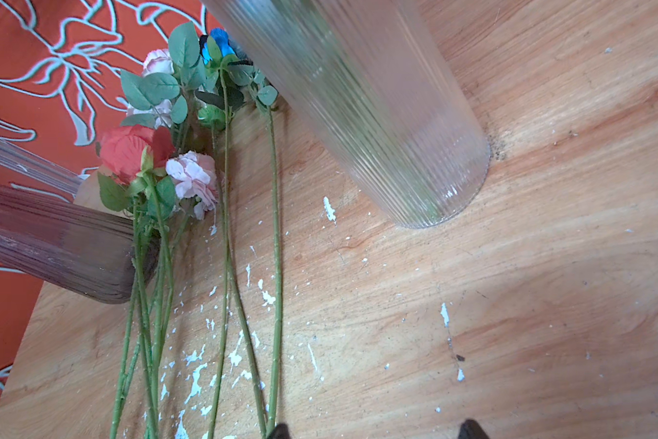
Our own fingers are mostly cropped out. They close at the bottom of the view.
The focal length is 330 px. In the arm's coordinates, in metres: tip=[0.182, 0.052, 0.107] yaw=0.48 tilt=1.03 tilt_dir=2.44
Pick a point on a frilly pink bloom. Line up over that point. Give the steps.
Frilly pink bloom: pixel (189, 169)
Spot straight below the gripper: (477, 427)
Error right in the picture: about -0.274 m
Error up in the picture: about 0.241 m
Picture right, in the arm's axes = (cos(yaw), sin(yaw)) = (cos(0.48), sin(0.48)) = (0.887, 0.462)
Picture up, in the arm's axes = (-sin(yaw), cos(yaw)) = (-0.462, 0.887)
Move = error right * picture right + error up * picture up = -0.274 * (0.887, 0.462) + 0.241 * (-0.462, 0.887) = (-0.354, 0.087) m
Target = tip + move = (0.182, 0.052) + (-0.354, 0.087) = (-0.172, 0.139) m
Length of the move = sqrt((-0.354)^2 + 0.087^2) = 0.365 m
Lined up to begin with (within 0.02 m)? 0.365 >= 0.02, so no
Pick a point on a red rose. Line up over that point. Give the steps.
Red rose: pixel (124, 143)
Spot straight below the gripper: (477, 427)
Error right in the picture: about -0.316 m
Error up in the picture: about 0.257 m
Picture right, in the arm's axes = (cos(yaw), sin(yaw)) = (cos(0.48), sin(0.48)) = (0.887, 0.462)
Picture up, in the arm's axes = (-sin(yaw), cos(yaw)) = (-0.462, 0.887)
Move = error right * picture right + error up * picture up = -0.316 * (0.887, 0.462) + 0.257 * (-0.462, 0.887) = (-0.399, 0.082) m
Target = tip + move = (0.182, 0.052) + (-0.399, 0.082) = (-0.217, 0.134) m
Length of the move = sqrt((-0.399)^2 + 0.082^2) = 0.407 m
Lined up to begin with (within 0.02 m)? 0.407 >= 0.02, so no
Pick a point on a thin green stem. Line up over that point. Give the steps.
Thin green stem: pixel (275, 163)
Spot straight below the gripper: (477, 427)
Error right in the picture: about -0.183 m
Error up in the picture: about 0.236 m
Picture right, in the arm's axes = (cos(yaw), sin(yaw)) = (cos(0.48), sin(0.48)) = (0.887, 0.462)
Picture up, in the arm's axes = (-sin(yaw), cos(yaw)) = (-0.462, 0.887)
Move = error right * picture right + error up * picture up = -0.183 * (0.887, 0.462) + 0.236 * (-0.462, 0.887) = (-0.271, 0.125) m
Target = tip + move = (0.182, 0.052) + (-0.271, 0.125) = (-0.089, 0.177) m
Length of the move = sqrt((-0.271)^2 + 0.125^2) = 0.298 m
Lined up to begin with (within 0.02 m)? 0.298 >= 0.02, so no
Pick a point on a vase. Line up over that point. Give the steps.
Vase: pixel (327, 24)
Spot straight below the gripper: (477, 427)
Error right in the picture: about -0.002 m
Error up in the picture: about 0.137 m
Picture right, in the arm's axes = (cos(yaw), sin(yaw)) = (cos(0.48), sin(0.48)) = (0.887, 0.462)
Picture up, in the arm's axes = (-sin(yaw), cos(yaw)) = (-0.462, 0.887)
Move = error right * picture right + error up * picture up = -0.002 * (0.887, 0.462) + 0.137 * (-0.462, 0.887) = (-0.065, 0.121) m
Target = tip + move = (0.182, 0.052) + (-0.065, 0.121) = (0.117, 0.173) m
Length of the move = sqrt((-0.065)^2 + 0.121^2) = 0.137 m
Lined up to begin with (within 0.02 m)? 0.137 >= 0.02, so no
